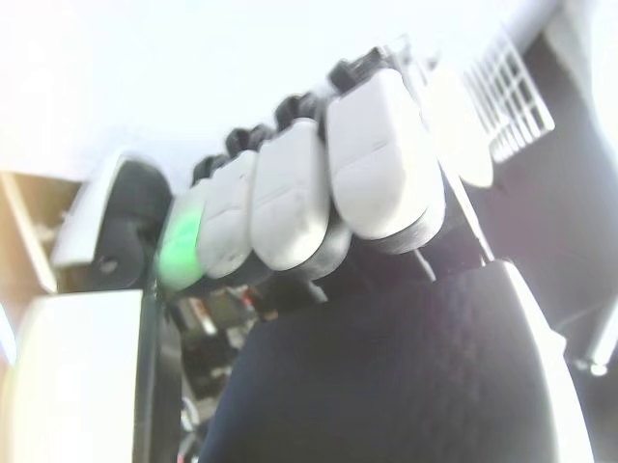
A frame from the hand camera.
What is the depth value of the spot at pixel (66, 30)?

6.4 inches

Is the spot at pixel (62, 33) at less than 4.8 inches from the camera? Answer yes or no.

no

Which object has the greater depth, the spot at pixel (122, 81) or the spot at pixel (56, 59)?

the spot at pixel (122, 81)

